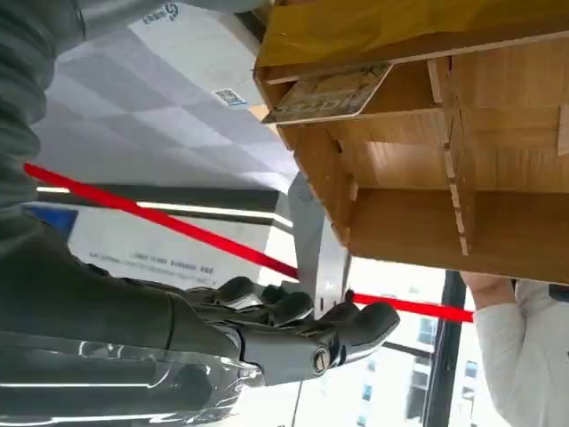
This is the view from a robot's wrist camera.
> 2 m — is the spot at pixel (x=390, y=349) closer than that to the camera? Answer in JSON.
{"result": false}
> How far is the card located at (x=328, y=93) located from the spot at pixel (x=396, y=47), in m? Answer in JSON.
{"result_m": 0.04}
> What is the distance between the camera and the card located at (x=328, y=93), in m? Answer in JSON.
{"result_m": 0.18}
